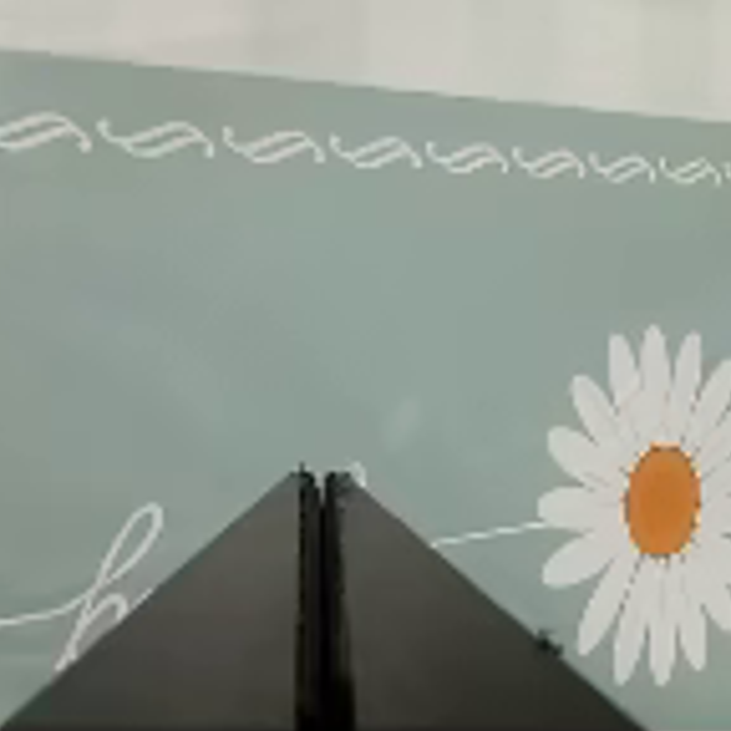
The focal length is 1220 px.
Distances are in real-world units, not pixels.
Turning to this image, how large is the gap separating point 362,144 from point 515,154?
60 millimetres

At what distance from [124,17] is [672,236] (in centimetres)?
21.5

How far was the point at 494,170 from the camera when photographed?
0.376 meters

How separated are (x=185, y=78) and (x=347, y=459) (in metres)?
0.112

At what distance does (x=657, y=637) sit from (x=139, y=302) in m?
0.222

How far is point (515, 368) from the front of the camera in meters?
0.381

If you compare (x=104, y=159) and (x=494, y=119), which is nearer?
(x=104, y=159)

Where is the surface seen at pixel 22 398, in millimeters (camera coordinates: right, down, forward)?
(-80, 8, 284)

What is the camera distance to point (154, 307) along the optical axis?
1.002ft

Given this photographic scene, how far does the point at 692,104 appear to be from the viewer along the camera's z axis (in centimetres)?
43.4

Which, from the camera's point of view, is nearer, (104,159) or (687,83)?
(104,159)

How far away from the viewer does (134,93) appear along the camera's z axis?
302 millimetres

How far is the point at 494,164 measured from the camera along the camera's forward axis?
376 millimetres

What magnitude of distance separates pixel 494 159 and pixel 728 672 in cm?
20.6

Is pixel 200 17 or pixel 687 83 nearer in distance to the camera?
pixel 200 17

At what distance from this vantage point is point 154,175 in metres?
0.305

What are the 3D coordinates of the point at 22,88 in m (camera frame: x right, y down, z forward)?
(-0.081, -0.065, 0.284)

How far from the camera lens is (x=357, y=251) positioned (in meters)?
0.344

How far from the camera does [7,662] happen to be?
282 mm

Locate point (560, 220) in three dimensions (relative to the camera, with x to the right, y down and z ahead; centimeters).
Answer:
(6.3, -4.7, 39.4)

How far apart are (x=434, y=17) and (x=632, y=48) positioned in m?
0.089
